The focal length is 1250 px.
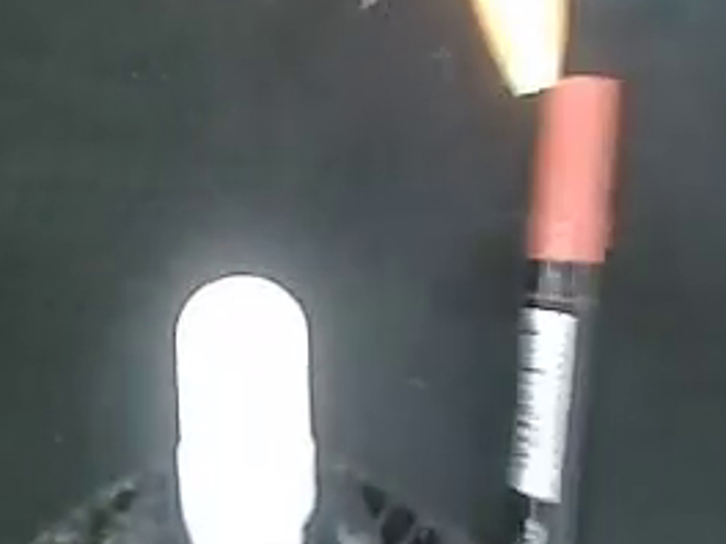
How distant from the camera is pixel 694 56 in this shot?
0.184 metres

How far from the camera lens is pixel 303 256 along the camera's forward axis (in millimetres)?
180

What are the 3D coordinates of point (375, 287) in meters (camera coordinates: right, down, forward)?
(0.002, 0.002, 0.183)

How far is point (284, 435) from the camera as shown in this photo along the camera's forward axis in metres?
0.132

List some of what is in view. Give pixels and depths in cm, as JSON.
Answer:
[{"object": "white pen", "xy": [246, 380], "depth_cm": 13.0}]

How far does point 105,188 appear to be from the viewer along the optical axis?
6.90 inches

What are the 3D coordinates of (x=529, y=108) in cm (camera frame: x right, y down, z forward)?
(2.4, -2.3, 18.2)

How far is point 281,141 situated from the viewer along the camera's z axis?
17.8 centimetres

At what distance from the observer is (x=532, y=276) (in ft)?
0.608

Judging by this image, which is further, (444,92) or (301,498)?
(444,92)

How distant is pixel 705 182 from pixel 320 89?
0.193ft

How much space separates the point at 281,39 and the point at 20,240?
46mm

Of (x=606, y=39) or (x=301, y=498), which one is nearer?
(x=301, y=498)

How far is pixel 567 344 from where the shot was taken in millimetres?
187

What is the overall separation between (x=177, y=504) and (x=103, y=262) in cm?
5.9

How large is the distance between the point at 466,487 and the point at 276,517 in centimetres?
6.4

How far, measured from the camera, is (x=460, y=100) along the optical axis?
0.591 ft
